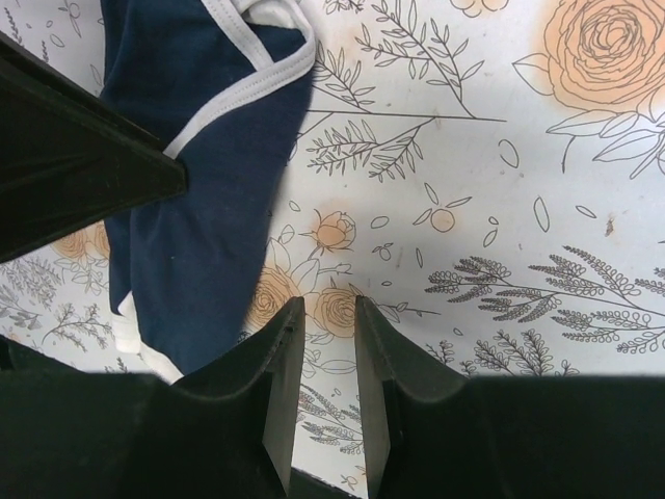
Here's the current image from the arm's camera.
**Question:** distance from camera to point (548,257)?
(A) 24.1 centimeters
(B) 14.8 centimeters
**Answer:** B

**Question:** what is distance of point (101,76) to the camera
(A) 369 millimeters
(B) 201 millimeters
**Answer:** B

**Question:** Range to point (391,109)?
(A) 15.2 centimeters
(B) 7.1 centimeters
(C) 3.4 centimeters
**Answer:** A

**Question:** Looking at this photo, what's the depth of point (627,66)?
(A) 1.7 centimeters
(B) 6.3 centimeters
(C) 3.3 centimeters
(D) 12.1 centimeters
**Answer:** D

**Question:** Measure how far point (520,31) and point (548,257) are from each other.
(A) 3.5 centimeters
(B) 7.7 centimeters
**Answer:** B

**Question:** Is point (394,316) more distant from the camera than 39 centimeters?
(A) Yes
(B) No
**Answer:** B

